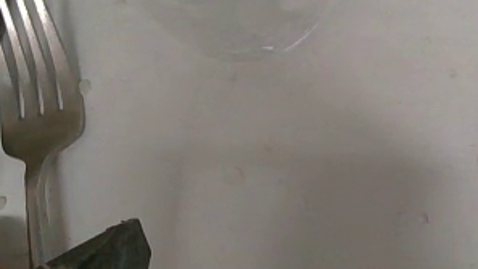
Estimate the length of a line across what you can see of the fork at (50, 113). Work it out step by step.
Real size ≈ 2.6 cm
Opposite edges: (0, 123), (82, 108)
Size in pixels = √((82 - 0)² + (123 - 108)²) = 83 px
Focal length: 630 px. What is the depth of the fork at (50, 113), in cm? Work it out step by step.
Distance = focal length · real size / size in pixels = 630 · 2.6 / 83 = 19.7 cm
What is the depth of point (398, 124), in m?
0.19
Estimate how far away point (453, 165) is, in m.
0.19
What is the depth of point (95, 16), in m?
0.21
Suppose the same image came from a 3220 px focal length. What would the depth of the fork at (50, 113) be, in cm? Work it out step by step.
Distance = focal length · real size / size in pixels = 3220 · 2.6 / 83 = 100.9 cm
